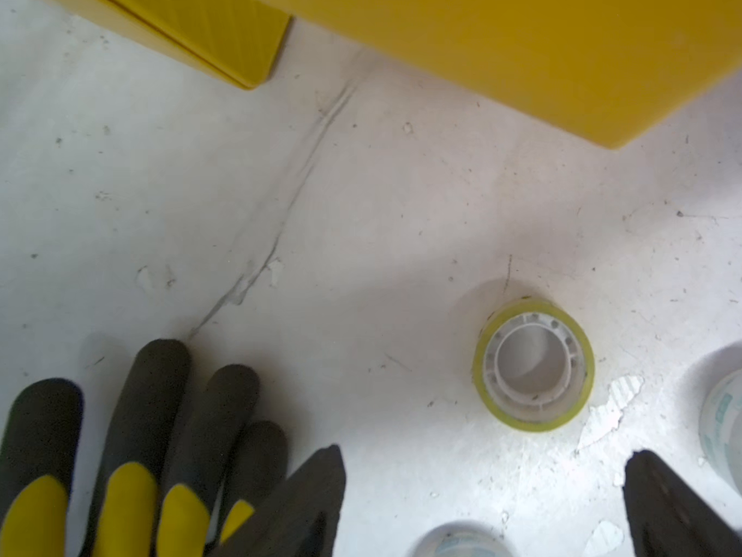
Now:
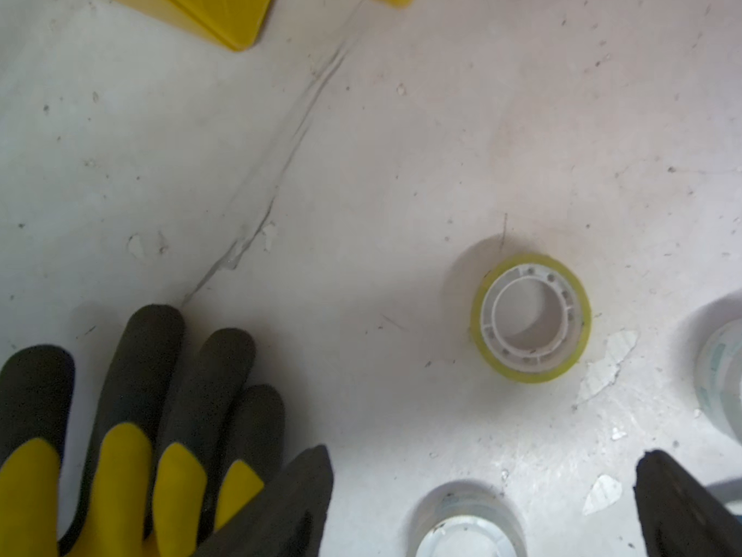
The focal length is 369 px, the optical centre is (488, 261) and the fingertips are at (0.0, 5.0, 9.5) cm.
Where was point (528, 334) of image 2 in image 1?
[531, 377]
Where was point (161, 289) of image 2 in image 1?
[168, 322]
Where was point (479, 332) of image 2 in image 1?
[481, 377]
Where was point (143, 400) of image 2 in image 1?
[149, 438]
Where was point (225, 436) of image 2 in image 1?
[228, 473]
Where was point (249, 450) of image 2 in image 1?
[252, 488]
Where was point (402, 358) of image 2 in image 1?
[404, 397]
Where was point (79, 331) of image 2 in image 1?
[89, 361]
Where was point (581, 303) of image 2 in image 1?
[585, 353]
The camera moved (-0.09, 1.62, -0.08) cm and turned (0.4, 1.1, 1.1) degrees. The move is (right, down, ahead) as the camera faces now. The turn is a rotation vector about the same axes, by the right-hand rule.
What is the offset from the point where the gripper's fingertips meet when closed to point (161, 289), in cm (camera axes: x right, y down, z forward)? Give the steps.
In image 1: (168, 322)
Lens distortion: small
Without the rotation = (168, 322) rotated by (-0.4, -1.1, -1.1) degrees = (156, 332)
Shift in y = 332 - 289 = 43 px
Pixels from centre = 332 - 261 = 71 px
Depth = (focal length * move down - pixels from centre * move ahead) / shift = (369 * 1.62 - 71 * (-0.08)) / 43 = (597.78 - (-5.68)) / 43 = 603.46 / 43 = 14.0 cm
Right of the camera = (x - centre x) * depth / focal length = (161 - 488) * 14.0 / 369 = -12.4 cm
Down from the camera = (y - centre y) * depth / focal length = (289 - 261) * 14.0 / 369 = 1.1 cm
Offset = (right, down, depth) - fingertips = (-12.4, 1.1, 14.0) - (0.0, 5.0, 9.5) = (-12.4, -3.9, 4.5) cm
Would the fingertips close on that exact spot? no
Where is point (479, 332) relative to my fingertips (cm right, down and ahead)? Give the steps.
In image 1: (481, 377)
Lens distortion: small
Without the rotation = (481, 377) rotated by (-0.4, -1.1, -1.1) degrees = (476, 380)
Shift in y = 380 - 332 = 48 px
Pixels from centre = 380 - 261 = 119 px
Depth = (focal length * move down - pixels from centre * move ahead) / shift = (369 * 1.62 - 119 * (-0.08)) / 48 = (597.78 - (-9.52)) / 48 = 607.3 / 48 = 12.7 cm
Right of the camera = (x - centre x) * depth / focal length = (479 - 488) * 12.7 / 369 = -0.3 cm
Down from the camera = (y - centre y) * depth / focal length = (332 - 261) * 12.7 / 369 = 2.4 cm
Offset = (right, down, depth) - fingertips = (-0.3, 2.4, 12.7) - (0.0, 5.0, 9.5) = (-0.3, -2.6, 3.2) cm
Would the fingertips close on that exact spot? no
